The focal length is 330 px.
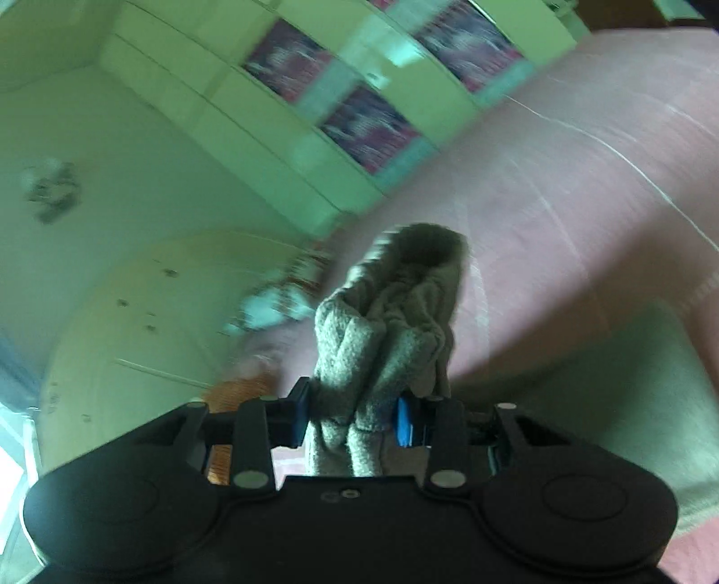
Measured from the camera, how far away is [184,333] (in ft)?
4.146

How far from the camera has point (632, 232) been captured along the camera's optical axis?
26.0cm

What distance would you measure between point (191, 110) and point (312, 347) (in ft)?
6.312

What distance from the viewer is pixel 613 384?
0.204 m

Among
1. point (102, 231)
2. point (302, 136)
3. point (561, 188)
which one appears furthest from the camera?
point (302, 136)

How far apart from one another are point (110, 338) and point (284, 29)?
178.1 cm

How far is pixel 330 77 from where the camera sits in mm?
1523

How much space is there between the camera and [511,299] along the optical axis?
375mm

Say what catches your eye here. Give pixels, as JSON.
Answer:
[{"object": "pants", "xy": [387, 333]}]

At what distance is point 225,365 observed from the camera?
1.310 meters

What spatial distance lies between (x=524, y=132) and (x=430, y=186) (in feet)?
1.127

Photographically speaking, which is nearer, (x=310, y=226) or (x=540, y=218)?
(x=540, y=218)

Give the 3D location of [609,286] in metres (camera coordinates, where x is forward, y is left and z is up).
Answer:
(0.258, -0.252, 0.026)

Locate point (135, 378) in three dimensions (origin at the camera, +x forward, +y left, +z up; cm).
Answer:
(104.5, 79.1, -24.1)

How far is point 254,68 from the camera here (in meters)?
1.525

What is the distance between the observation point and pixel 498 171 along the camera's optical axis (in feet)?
2.000

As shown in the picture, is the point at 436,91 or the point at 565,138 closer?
the point at 565,138

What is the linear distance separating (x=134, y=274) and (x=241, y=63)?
1369mm
